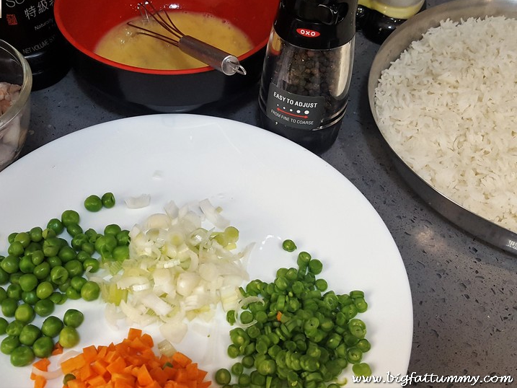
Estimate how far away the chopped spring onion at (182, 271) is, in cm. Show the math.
Opposite edges: (105, 315), (239, 233)
Actual span ≈ 9.5 cm
Span in pixels = √((239 - 105)² + (315 - 233)²) = 157 px
Focal length ≈ 510 px
Distance = focal length × actual span / span in pixels = 510 × 9.5 / 157 = 30.9 cm
